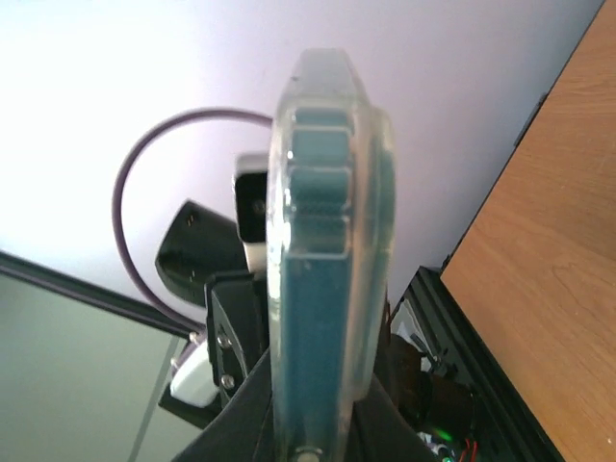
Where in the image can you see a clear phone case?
(327, 115)

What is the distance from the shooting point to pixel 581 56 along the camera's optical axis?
47.8cm

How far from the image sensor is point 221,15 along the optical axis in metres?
0.549

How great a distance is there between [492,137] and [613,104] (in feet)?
0.709

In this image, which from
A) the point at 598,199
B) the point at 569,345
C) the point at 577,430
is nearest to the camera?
the point at 577,430

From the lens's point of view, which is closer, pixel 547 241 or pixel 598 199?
pixel 598 199

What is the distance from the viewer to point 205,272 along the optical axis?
10.47 inches

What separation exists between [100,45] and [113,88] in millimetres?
62

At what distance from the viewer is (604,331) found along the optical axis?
0.310 meters

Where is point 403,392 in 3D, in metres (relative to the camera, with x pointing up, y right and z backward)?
(-0.156, 0.092, -0.359)

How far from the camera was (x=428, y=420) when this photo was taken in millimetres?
382

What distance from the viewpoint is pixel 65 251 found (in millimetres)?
698

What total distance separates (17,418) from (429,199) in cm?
116.3

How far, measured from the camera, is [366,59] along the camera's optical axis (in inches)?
22.81

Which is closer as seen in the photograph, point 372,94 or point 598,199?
point 598,199

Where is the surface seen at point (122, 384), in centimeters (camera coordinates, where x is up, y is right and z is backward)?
(-38.8, -46.2, -93.1)

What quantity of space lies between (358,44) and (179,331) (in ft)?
2.021

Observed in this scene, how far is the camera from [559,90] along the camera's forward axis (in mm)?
493
